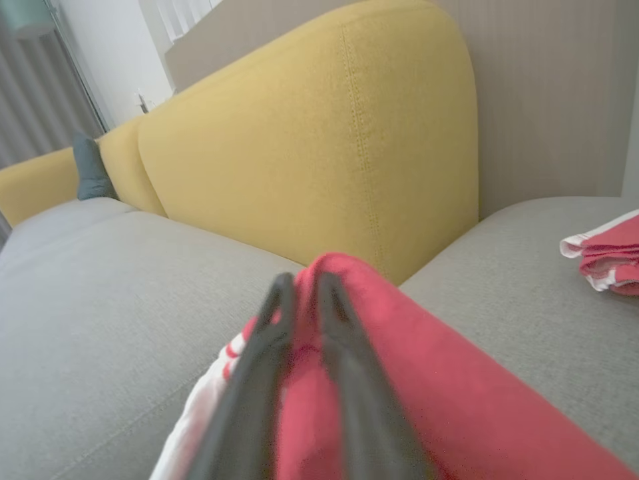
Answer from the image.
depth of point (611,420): 175 millimetres
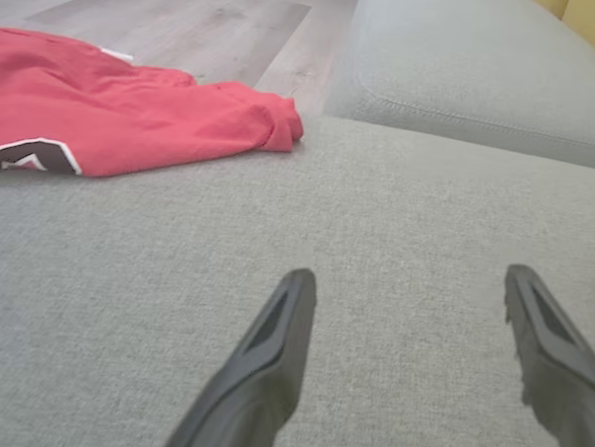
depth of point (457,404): 194 millimetres
